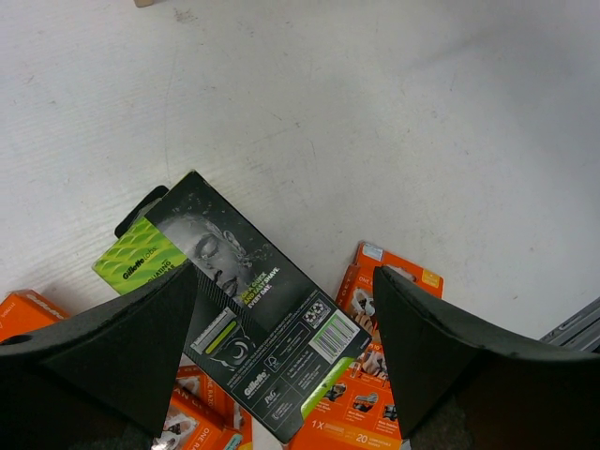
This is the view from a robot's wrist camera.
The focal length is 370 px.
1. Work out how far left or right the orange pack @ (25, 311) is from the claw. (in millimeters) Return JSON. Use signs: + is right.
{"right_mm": -176}
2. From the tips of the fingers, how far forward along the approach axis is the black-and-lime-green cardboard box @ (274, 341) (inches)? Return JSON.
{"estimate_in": 0.8}
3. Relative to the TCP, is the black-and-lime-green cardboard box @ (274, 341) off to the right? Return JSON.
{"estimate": false}
